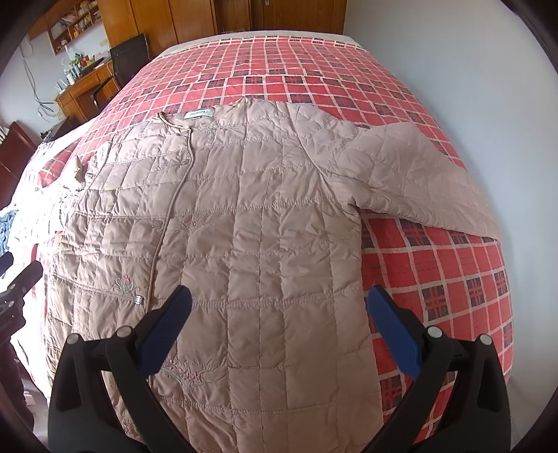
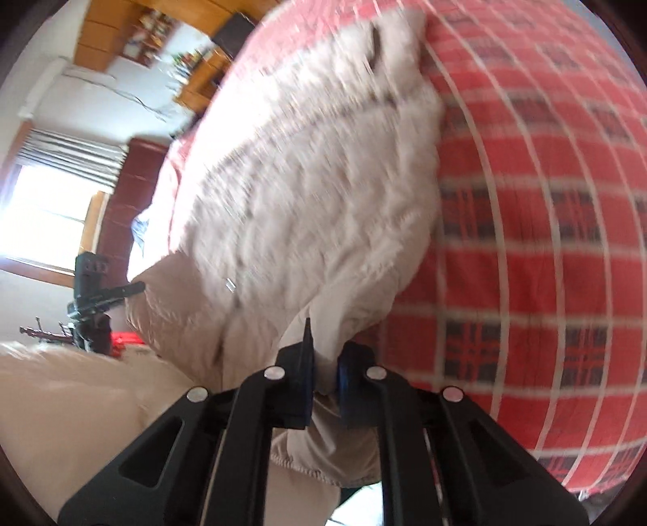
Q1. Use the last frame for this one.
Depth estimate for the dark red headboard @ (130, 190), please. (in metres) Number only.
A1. 1.884

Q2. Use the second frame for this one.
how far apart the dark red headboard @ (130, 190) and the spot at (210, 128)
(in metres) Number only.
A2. 2.231

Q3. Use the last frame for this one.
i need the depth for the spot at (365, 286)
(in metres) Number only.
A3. 0.128

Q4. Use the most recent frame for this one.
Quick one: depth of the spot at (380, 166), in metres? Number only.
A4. 0.177

